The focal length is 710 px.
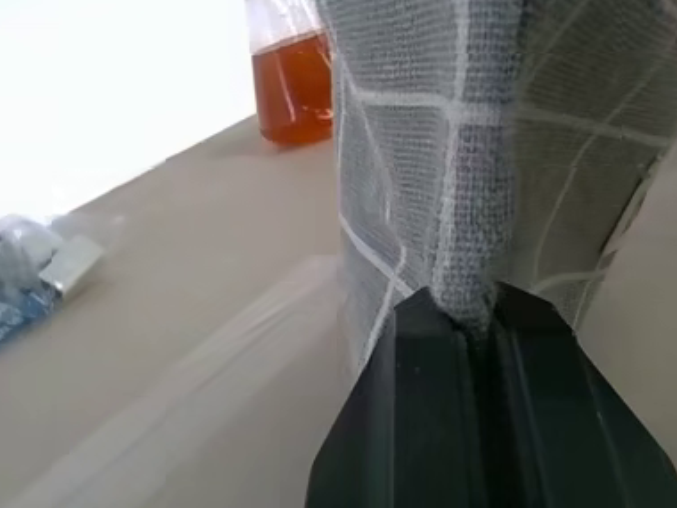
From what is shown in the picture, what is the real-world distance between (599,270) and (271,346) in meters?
0.163

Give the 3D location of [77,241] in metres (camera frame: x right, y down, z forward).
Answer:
(-0.166, -0.008, 0.463)

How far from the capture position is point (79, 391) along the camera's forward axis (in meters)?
0.312

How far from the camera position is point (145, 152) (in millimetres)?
845

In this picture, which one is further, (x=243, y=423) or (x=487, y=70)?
(x=243, y=423)

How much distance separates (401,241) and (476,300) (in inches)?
1.54

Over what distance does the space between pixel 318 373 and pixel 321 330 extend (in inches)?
1.18

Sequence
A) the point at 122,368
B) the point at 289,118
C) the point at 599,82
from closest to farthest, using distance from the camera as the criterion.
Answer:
the point at 599,82, the point at 122,368, the point at 289,118

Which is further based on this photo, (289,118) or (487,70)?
(289,118)

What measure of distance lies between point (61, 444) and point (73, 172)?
1.871ft

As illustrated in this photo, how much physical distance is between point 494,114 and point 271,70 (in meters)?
0.508

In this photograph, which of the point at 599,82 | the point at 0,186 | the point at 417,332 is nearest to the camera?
the point at 417,332

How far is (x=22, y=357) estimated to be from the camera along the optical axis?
14.93 inches

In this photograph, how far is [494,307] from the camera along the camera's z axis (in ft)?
0.273

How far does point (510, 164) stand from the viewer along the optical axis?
8.3 centimetres

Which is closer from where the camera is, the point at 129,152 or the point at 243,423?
the point at 243,423

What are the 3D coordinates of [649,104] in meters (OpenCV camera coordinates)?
(0.051, -0.025, 0.112)

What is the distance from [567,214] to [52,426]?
23.9cm

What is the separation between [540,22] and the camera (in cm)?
8.2

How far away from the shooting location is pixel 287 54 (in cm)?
55.6

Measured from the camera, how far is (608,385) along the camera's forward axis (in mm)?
68

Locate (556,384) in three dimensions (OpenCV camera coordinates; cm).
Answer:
(2.2, 1.3, 6.8)

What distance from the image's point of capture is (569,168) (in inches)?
4.36
